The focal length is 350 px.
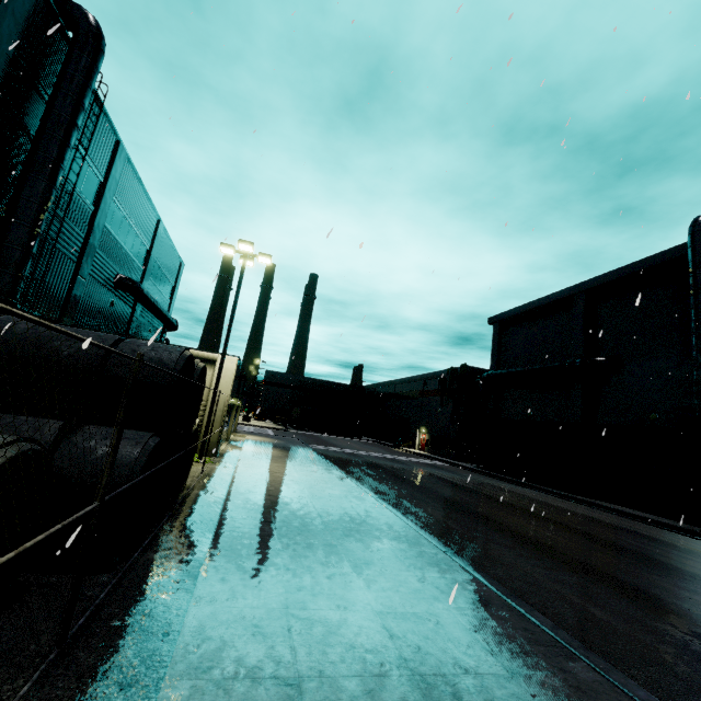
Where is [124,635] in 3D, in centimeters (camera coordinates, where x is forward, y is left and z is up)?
(394, 254, -321)

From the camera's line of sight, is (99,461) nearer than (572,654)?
No

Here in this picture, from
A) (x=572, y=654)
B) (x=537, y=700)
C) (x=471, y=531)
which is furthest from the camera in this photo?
(x=471, y=531)

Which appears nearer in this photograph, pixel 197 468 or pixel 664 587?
pixel 664 587

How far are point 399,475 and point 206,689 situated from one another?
64.2ft

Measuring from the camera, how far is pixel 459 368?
139 ft

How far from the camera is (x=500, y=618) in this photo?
17.5ft

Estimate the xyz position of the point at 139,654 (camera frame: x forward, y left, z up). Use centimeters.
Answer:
(373, 224, -323)

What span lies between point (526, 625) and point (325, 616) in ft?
10.0

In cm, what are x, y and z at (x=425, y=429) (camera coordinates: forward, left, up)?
(4800, -1027, -1088)

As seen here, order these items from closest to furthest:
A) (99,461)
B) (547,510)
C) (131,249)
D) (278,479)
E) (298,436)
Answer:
(99,461) → (278,479) → (547,510) → (131,249) → (298,436)

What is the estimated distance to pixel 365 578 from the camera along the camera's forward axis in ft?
19.6

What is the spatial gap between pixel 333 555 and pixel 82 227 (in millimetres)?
18808

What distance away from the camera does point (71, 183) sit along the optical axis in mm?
15336

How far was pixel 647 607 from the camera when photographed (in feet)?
23.9

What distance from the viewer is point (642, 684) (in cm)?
470

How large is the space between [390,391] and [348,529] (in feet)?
182

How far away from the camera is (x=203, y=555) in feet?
21.2

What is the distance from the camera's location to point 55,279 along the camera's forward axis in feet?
51.0

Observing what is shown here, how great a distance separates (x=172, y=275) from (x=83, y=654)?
32993 mm

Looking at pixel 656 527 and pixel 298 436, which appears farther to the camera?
pixel 298 436

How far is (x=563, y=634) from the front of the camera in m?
5.08

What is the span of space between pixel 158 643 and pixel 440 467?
3075cm
